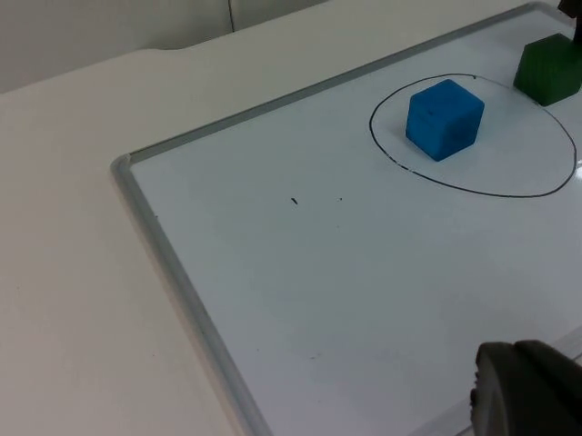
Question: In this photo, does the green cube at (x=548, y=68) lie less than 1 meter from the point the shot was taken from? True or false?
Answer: true

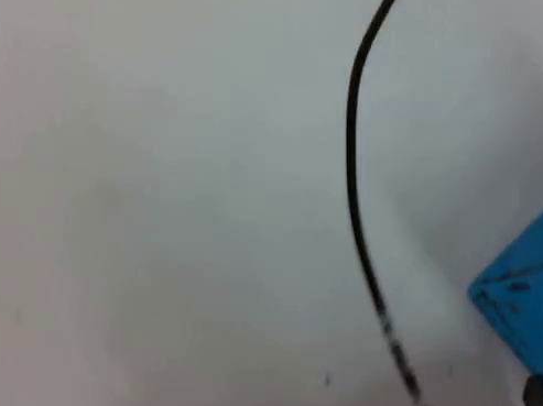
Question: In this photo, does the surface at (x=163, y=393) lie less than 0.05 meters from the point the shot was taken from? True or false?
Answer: false

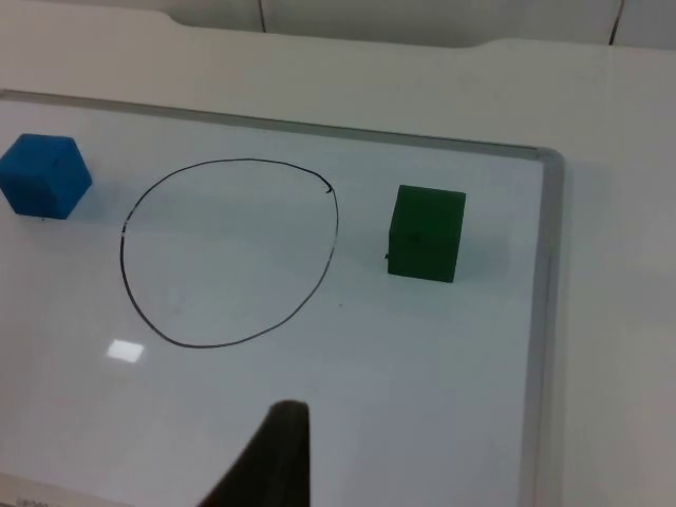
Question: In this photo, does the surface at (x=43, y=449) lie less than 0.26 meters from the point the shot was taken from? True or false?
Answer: false

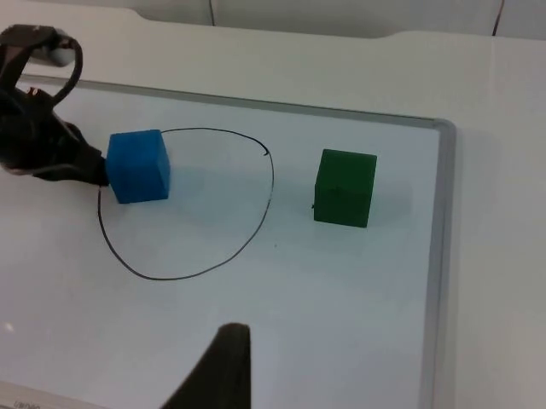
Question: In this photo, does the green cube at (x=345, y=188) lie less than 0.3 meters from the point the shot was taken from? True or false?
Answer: false

